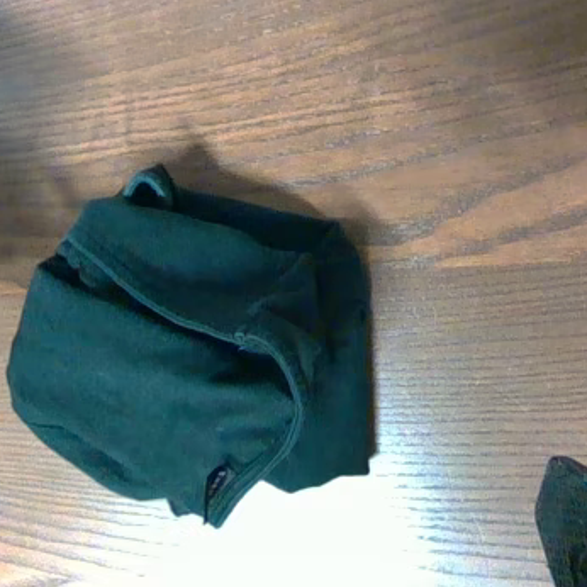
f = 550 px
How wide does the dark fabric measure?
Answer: 173 mm
